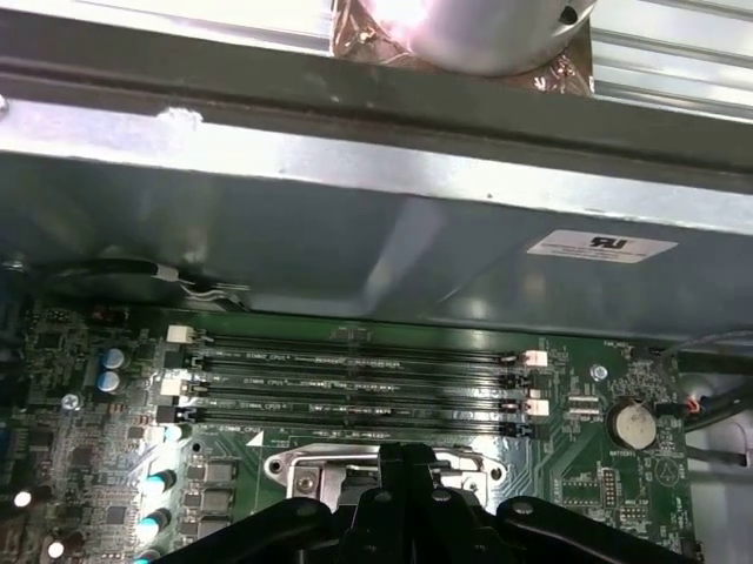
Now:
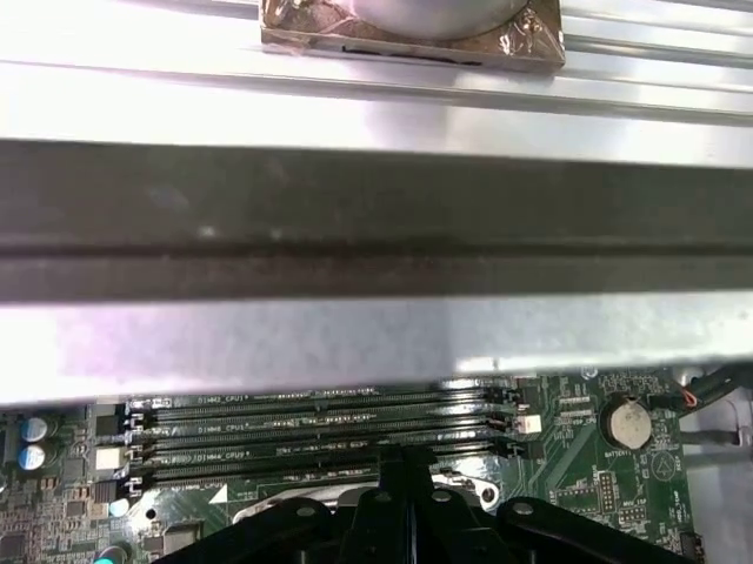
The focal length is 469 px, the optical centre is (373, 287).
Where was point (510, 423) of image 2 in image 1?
[520, 406]
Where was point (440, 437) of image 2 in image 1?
[456, 414]
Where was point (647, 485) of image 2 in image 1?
[650, 488]
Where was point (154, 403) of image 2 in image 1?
[211, 352]
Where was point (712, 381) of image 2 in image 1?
[721, 401]
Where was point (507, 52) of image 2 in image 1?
[542, 90]
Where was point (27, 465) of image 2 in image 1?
[104, 387]
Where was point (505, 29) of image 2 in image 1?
[541, 72]
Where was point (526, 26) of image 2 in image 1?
[560, 70]
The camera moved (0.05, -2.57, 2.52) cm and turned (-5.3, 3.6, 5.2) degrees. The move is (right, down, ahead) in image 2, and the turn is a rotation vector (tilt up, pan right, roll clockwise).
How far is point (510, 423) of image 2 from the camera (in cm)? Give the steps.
Same point in image 1: (520, 406)
Lens distortion: small
Without the rotation = (520, 406) rotated by (5.3, -3.6, -5.2) degrees = (494, 347)
Parallax in y = 347 − 423 = -76 px
Pixels from centre = 347 − 287 = 60 px
Depth = (focal length × move down − pixels from centre × move ahead) ÷ parallax = (469 × (-2.57) − 60 × 2.52) ÷ (-76) = (-1205.33 − 151.2) ÷ (-76) = -1356.53 ÷ (-76) = 17.8 cm
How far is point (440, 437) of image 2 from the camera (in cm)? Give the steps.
Same point in image 1: (456, 414)
Lens distortion: small
Without the rotation = (456, 414) rotated by (5.3, -3.6, -5.2) degrees = (433, 361)
Parallax in y = 361 − 437 = -76 px
Pixels from centre = 361 − 287 = 74 px
Depth = (focal length × move down − pixels from centre × move ahead) ÷ parallax = (469 × (-2.57) − 74 × 2.52) ÷ (-76) = (-1205.33 − 186.48) ÷ (-76) = -1391.81 ÷ (-76) = 18.3 cm
